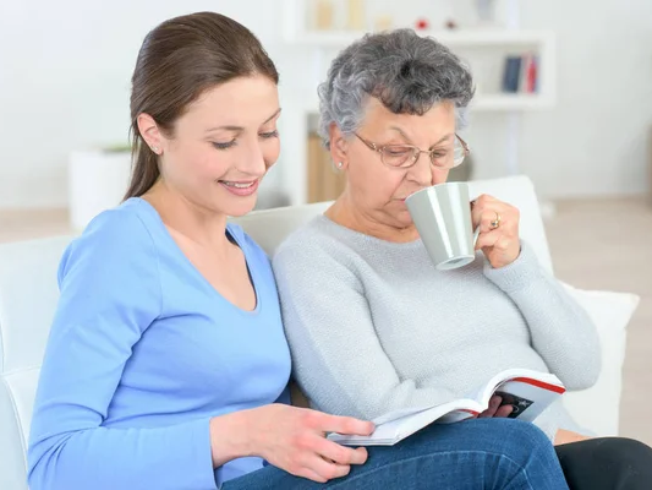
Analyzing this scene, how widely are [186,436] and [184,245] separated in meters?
0.29

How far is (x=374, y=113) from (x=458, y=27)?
4.80m

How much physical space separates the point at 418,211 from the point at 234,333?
1.01ft

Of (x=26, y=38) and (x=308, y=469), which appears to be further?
(x=26, y=38)

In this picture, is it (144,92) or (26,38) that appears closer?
(144,92)

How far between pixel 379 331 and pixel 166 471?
48 cm

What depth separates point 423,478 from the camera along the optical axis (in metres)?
1.42

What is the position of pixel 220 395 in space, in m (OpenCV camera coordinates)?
(-0.14, 0.20, 1.55)

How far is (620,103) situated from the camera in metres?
6.84

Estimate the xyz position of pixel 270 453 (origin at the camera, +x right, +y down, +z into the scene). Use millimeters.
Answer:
(-68, 259, 1410)

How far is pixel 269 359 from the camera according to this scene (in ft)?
5.26

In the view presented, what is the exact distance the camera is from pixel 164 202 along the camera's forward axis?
1.59 m

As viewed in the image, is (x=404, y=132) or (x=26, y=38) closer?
(x=404, y=132)

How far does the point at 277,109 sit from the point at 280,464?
0.49 m

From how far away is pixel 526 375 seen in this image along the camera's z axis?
1.45 m

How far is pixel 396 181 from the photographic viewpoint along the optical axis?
1.81 meters

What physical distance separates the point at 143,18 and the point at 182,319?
5091mm

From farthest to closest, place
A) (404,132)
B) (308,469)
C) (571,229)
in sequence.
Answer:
(571,229), (404,132), (308,469)

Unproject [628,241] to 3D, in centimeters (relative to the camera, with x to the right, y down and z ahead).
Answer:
(147, -1, 552)

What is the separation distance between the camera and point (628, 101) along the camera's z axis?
22.4ft

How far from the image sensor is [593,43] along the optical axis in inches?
266

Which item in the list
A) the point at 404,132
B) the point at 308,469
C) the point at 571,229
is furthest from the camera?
the point at 571,229

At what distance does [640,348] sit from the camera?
12.8 ft
